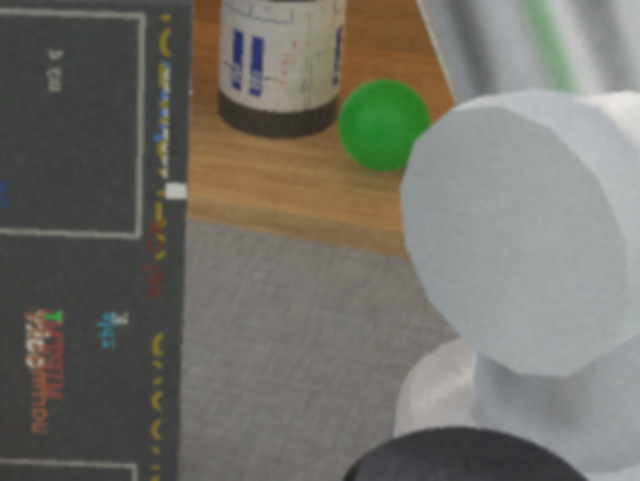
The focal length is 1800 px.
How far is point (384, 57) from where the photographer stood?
95.3cm

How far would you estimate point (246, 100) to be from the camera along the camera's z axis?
860 millimetres

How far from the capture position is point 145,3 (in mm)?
517

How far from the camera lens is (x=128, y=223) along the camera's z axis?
555mm

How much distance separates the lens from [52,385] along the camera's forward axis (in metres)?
0.586

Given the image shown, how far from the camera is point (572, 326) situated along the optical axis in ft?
1.872

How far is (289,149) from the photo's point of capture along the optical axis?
858mm

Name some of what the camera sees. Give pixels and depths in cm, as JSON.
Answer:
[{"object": "bottle", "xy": [283, 14], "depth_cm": 83.3}, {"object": "box", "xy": [76, 225], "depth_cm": 55.5}]
